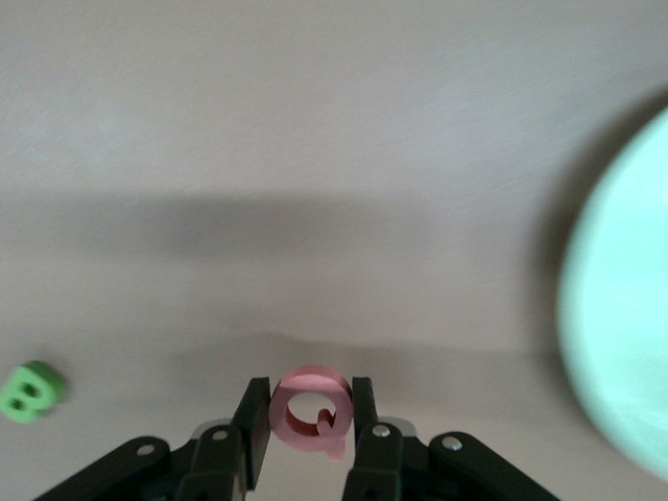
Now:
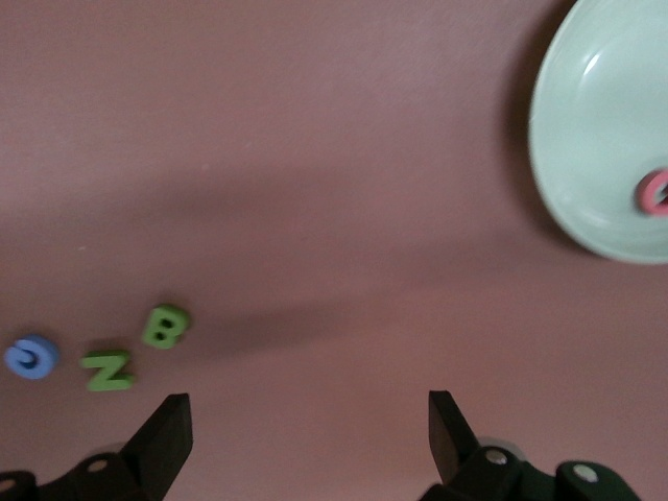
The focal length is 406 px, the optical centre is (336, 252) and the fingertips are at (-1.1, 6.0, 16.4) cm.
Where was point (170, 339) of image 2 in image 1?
[30, 412]
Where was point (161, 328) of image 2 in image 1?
[21, 394]
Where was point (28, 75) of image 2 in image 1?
out of view
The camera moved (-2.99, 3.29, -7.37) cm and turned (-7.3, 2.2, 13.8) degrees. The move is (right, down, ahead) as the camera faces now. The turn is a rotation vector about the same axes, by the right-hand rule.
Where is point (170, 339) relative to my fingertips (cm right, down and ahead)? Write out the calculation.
In image 1: (30, 412)
Lens distortion: small
Corrected for the turn = (30, 412) rotated by (7.3, -2.2, -13.8) degrees = (62, 426)
Shift in x = 62 − 170 = -108 px
Pixels from centre = 62 − 336 = -274 px
Depth = (focal length × move right − pixels from centre × move ahead) ÷ shift = (406 × (-2.99) − (-274) × (-7.37)) ÷ (-108) = (-1213.94 − 2019.38) ÷ (-108) = -3233.32 ÷ (-108) = 29.9 cm
Right of the camera = (x − centre x) × depth ÷ focal length = (170 − 336) × 29.9 ÷ 406 = -12.2 cm
Down from the camera = (y − centre y) × depth ÷ focal length = (339 − 252) × 29.9 ÷ 406 = 6.4 cm
From the fingertips = (right, down, depth) − fingertips = (-12.2, 6.4, 29.9) − (-1.1, 6.0, 16.4) = (-11.1, 0.4, 13.5) cm
Between the fingers? no
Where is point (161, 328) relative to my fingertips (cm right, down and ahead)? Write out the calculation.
In image 1: (21, 394)
Lens distortion: small
Corrected for the turn = (21, 394) rotated by (7.3, -2.2, -13.8) degrees = (48, 412)
Shift in x = 48 − 161 = -113 px
Pixels from centre = 48 − 336 = -288 px
Depth = (focal length × move right − pixels from centre × move ahead) ÷ shift = (406 × (-2.99) − (-288) × (-7.37)) ÷ (-113) = (-1213.94 − 2122.56) ÷ (-113) = -3336.5 ÷ (-113) = 29.5 cm
Right of the camera ≈ -12.9 cm
Down from the camera ≈ 5.6 cm
From the fingertips = (right, down, depth) − fingertips = (-12.9, 5.6, 29.5) − (-1.1, 6.0, 16.4) = (-11.8, -0.4, 13.1) cm
Between the fingers? no
